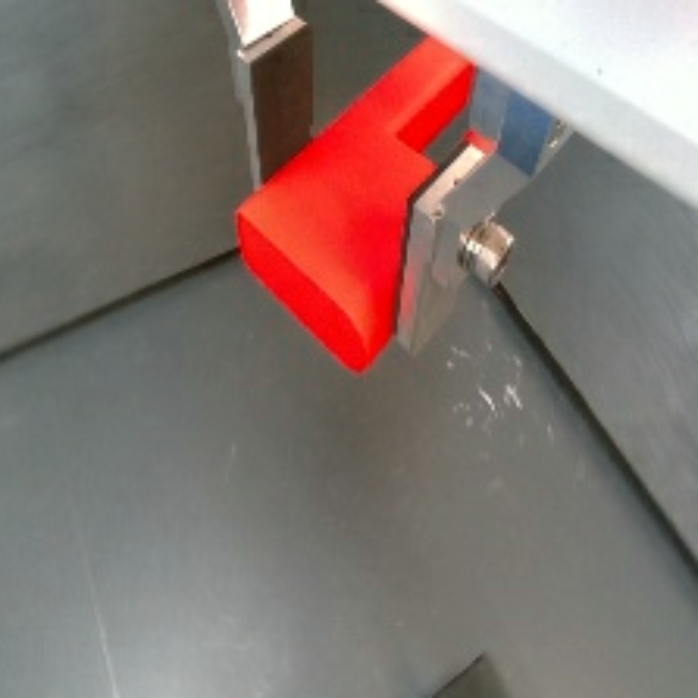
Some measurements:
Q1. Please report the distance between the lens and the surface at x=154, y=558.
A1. The estimated depth of the surface at x=154, y=558 from the camera is 21.9 cm.

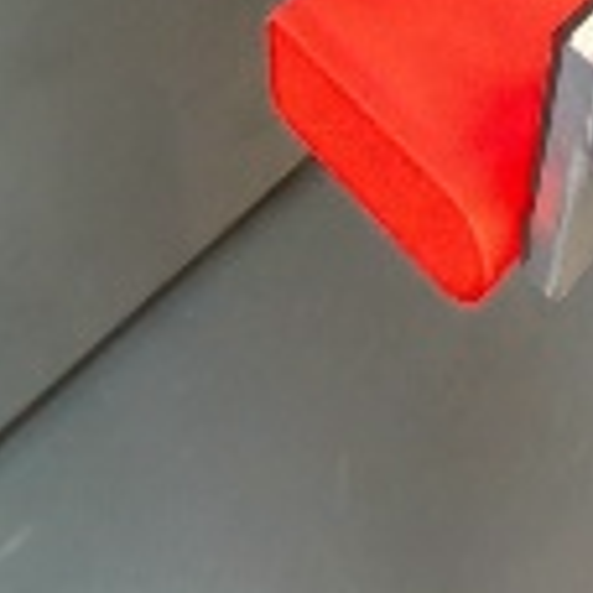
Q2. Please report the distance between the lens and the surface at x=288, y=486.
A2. The estimated depth of the surface at x=288, y=486 from the camera is 29.8 cm.

